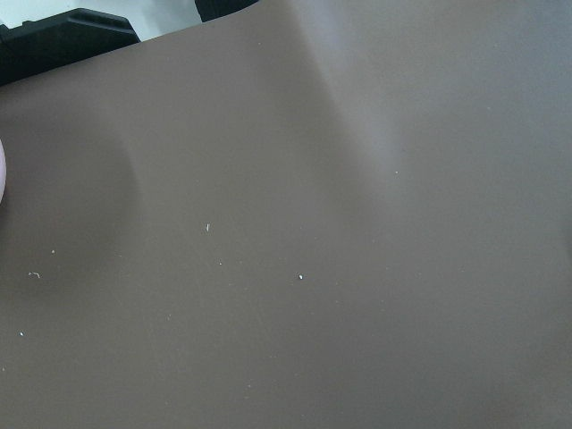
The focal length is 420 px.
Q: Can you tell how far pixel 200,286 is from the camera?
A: 39.2 cm
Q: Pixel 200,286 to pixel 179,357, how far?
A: 6.7 cm
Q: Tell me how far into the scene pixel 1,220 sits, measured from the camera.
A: 39.7 cm
